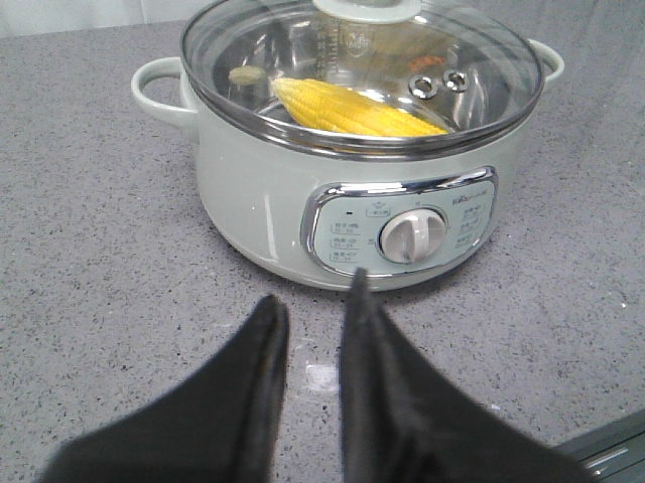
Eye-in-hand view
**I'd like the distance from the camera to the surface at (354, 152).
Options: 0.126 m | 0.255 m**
0.255 m

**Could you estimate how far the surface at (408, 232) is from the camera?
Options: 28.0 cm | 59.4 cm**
28.0 cm

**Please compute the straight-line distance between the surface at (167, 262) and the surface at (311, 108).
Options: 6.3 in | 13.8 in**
6.3 in

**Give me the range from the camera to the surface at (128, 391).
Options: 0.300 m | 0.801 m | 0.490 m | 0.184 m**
0.300 m

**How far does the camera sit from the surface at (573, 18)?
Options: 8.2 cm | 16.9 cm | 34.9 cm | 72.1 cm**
72.1 cm

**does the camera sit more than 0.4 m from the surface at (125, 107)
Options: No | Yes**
Yes

